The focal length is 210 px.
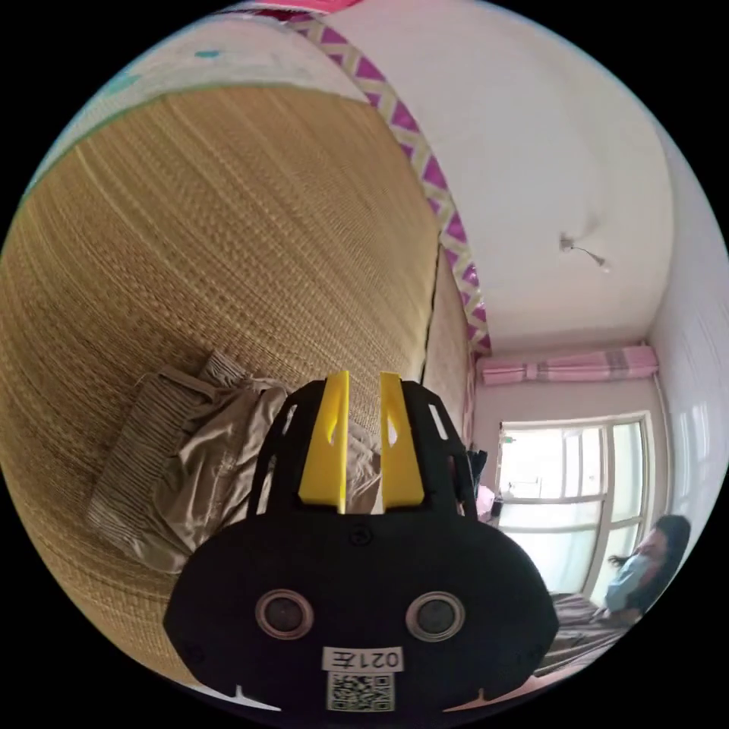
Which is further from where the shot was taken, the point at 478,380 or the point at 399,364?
the point at 478,380

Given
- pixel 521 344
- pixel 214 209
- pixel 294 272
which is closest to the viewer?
pixel 214 209

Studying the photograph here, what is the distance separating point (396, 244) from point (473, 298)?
1185 mm

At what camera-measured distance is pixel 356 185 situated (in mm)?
489

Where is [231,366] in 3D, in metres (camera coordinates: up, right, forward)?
(0.006, -0.176, 0.248)

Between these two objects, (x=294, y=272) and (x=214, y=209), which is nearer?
(x=214, y=209)

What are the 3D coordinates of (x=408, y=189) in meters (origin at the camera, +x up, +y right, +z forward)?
(0.893, 0.207, 0.822)

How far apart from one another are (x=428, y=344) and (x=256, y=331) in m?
0.721

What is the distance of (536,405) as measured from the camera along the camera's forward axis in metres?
1.579

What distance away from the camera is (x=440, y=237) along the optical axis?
119.7 centimetres

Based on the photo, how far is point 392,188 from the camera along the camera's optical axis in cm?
68.3

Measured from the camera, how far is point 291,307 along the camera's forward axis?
1.085 feet

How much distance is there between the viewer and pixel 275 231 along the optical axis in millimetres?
298

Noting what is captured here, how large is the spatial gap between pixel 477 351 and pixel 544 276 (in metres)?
1.056

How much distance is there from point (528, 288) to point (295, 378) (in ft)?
5.756

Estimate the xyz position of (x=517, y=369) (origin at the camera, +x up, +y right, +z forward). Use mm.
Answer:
(13, 1389, 1684)

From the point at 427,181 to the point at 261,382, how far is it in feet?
4.409

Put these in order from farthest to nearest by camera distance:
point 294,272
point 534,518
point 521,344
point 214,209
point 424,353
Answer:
point 521,344
point 534,518
point 424,353
point 294,272
point 214,209

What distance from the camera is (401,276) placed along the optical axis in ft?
2.204

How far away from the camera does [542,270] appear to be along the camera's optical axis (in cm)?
109.8

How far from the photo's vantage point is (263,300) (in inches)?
11.32

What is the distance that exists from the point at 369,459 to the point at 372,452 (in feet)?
0.075

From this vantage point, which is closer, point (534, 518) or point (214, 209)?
point (214, 209)
